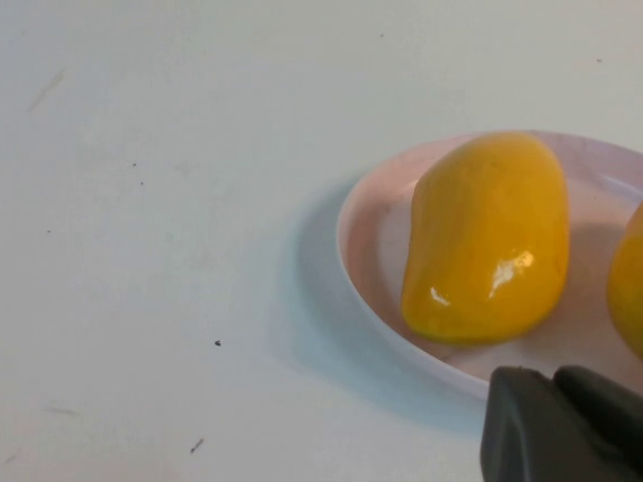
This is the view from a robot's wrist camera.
gripper opening for the fruit at (x=489, y=244) - 6.1 centimetres.
the fruit at (x=489, y=244)/the pink plate closer to camera - The fruit.
